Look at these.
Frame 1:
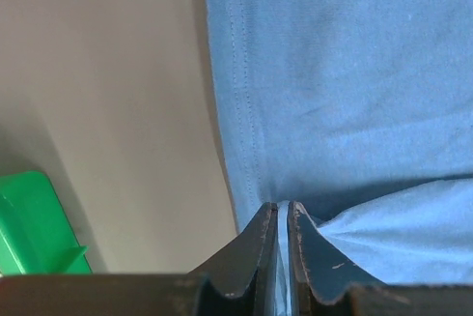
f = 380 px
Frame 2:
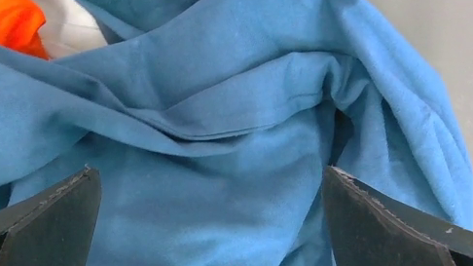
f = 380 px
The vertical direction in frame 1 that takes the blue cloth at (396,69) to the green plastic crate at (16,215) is down.
